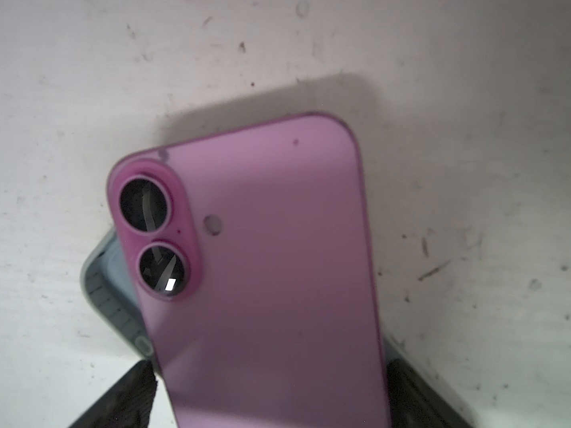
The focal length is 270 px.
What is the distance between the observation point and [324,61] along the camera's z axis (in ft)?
0.27

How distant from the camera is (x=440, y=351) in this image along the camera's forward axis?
0.10m

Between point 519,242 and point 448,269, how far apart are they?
0.072ft

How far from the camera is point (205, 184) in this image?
0.228 ft

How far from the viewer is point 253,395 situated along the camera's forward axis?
0.266 feet

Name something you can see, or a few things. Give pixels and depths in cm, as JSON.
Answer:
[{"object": "pink phone", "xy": [262, 275], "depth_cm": 7.4}, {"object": "grey-green phone case", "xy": [105, 290], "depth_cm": 10.0}]

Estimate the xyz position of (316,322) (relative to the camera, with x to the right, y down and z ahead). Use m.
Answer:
(0.008, 0.029, 0.076)

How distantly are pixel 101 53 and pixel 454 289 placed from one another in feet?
0.45

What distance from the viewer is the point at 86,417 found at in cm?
6.3

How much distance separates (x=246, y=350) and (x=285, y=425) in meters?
0.03

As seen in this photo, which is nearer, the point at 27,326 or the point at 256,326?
the point at 256,326

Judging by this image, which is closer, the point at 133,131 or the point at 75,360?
the point at 133,131

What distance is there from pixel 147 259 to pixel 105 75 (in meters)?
0.06

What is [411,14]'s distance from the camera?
0.259 feet

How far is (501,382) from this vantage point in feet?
0.33

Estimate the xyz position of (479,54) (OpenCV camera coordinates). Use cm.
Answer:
(5.5, -4.2, 8.0)

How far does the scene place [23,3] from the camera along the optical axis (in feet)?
0.27
